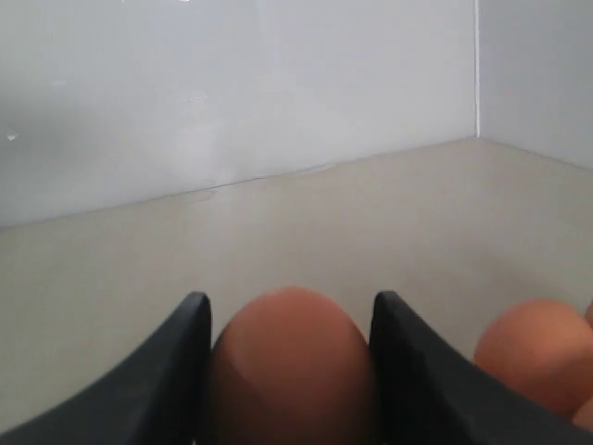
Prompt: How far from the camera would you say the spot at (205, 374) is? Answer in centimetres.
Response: 11.2 centimetres.

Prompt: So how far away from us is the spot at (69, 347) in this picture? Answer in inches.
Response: 12.6 inches.

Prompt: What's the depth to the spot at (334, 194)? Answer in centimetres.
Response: 54.0 centimetres.

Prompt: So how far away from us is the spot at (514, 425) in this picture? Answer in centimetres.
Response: 6.4 centimetres.

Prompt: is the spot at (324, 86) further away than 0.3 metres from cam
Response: Yes.

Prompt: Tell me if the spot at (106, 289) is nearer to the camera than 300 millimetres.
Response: No.

